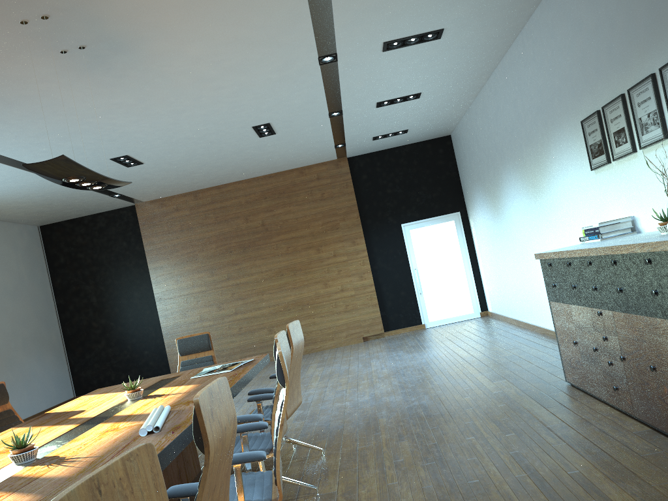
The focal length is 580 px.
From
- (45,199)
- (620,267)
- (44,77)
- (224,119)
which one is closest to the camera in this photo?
(620,267)

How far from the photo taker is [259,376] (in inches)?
390

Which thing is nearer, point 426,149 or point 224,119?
point 224,119

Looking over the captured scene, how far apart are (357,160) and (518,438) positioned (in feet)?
27.5

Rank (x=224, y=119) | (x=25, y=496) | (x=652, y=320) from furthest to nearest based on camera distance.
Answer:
(x=224, y=119), (x=652, y=320), (x=25, y=496)

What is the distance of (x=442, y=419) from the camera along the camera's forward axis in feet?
16.5

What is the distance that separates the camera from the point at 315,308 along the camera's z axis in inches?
459

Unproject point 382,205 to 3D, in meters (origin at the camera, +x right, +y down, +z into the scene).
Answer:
(0.98, -1.46, 11.68)

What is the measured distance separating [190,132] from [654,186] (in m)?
5.63

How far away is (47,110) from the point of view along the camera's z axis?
5983mm

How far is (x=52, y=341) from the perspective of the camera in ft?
38.1

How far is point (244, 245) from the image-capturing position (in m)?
11.7

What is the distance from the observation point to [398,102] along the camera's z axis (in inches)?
333

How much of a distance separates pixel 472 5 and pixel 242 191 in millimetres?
6926

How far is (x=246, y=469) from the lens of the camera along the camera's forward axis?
3346 mm

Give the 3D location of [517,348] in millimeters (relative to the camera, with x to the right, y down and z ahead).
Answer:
(2402, 926, 7558)

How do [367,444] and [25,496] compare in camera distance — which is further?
[367,444]

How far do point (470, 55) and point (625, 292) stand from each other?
438 centimetres

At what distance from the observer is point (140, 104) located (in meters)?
6.37

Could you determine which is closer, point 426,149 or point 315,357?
point 315,357

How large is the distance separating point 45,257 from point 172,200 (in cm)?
293

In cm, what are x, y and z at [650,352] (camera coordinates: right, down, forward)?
(195, 47, 357)

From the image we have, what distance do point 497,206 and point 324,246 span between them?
147 inches
